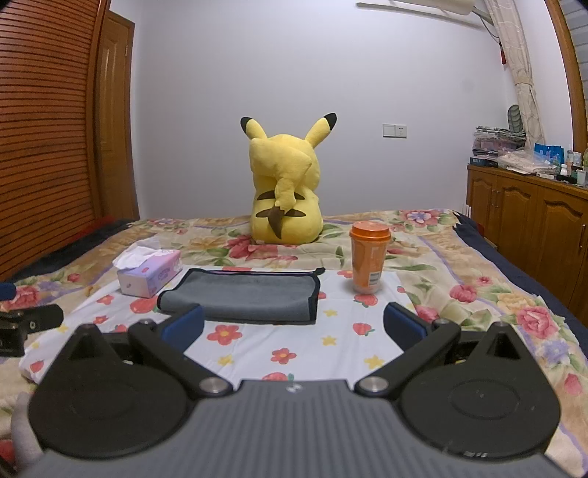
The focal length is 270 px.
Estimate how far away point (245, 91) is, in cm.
165.7
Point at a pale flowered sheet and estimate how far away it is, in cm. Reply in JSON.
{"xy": [445, 279], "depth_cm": 60.2}
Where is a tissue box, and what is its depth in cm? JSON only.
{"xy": [143, 281], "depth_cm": 50.4}
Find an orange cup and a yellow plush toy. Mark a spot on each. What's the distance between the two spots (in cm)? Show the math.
Orange cup: at (370, 238), depth ≈ 49.3 cm
Yellow plush toy: at (284, 163), depth ≈ 78.6 cm
Gap in the image plane ≈ 28.1 cm
Depth gap = 78.6 − 49.3 = 29.3 cm
Total distance = √(gap in the image plane² + depth gap²) = √(28.1² + 29.3²) = 40.6 cm
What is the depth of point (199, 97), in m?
1.684
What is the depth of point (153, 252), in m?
0.602
